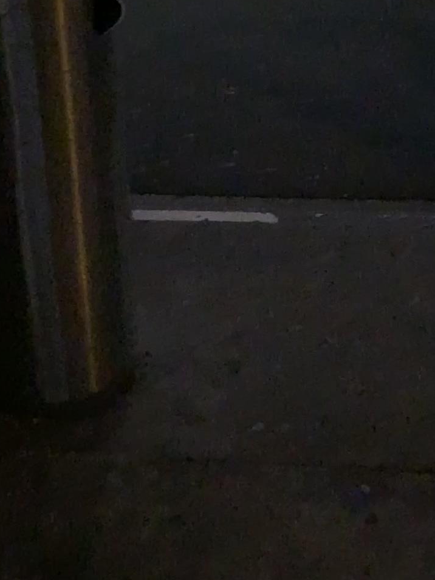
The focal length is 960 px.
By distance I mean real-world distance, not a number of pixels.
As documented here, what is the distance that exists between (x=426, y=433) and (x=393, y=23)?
2.77m

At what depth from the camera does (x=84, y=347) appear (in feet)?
6.21

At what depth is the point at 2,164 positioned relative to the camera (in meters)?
1.62

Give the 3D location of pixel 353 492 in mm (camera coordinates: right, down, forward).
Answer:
(251, 376, 1820)

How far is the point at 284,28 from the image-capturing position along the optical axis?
4186 mm

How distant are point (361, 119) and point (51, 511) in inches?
84.1

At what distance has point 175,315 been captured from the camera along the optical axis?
7.38 feet

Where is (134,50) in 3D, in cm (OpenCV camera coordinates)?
(-34, -98, 392)

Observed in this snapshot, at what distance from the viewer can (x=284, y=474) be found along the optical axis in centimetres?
185

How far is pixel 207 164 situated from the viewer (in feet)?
10.4

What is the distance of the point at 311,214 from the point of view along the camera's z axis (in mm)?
2632

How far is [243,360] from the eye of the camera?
2.12 metres

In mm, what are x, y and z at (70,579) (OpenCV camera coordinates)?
(-252, 495, 1654)

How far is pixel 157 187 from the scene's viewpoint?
302cm
